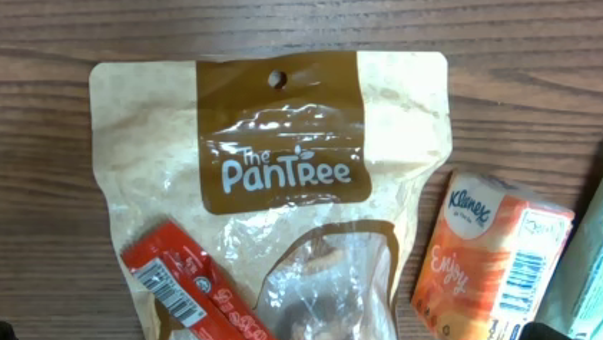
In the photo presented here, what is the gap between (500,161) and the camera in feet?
0.77

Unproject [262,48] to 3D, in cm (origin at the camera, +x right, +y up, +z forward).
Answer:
(-1.7, 5.2, 20.1)

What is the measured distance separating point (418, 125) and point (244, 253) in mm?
94

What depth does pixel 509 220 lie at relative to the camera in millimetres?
187

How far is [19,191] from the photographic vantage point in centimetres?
19.2

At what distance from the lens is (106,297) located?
0.691 feet

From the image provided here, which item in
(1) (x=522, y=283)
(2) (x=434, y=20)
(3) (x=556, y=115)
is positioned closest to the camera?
(1) (x=522, y=283)

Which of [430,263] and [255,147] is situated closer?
[255,147]

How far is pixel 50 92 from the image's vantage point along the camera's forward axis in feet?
0.61

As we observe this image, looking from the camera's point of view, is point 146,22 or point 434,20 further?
point 434,20

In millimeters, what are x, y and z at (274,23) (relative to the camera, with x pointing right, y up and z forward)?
(-12, 62, 200)

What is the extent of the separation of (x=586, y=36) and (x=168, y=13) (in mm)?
192

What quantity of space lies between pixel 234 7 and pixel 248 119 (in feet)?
0.16

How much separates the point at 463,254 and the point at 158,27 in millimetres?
161

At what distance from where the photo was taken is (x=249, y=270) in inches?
7.75

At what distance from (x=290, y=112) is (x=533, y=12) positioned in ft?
0.40

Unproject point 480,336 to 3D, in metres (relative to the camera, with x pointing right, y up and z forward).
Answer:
(0.072, -0.068, 0.193)

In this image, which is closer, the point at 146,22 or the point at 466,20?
the point at 146,22

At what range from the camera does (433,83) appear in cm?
21.6

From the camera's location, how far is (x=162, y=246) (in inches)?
7.31

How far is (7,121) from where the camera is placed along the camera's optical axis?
0.608 ft

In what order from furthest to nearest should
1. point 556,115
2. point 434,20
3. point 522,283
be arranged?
point 556,115 > point 434,20 > point 522,283

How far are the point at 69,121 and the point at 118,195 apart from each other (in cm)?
3.9
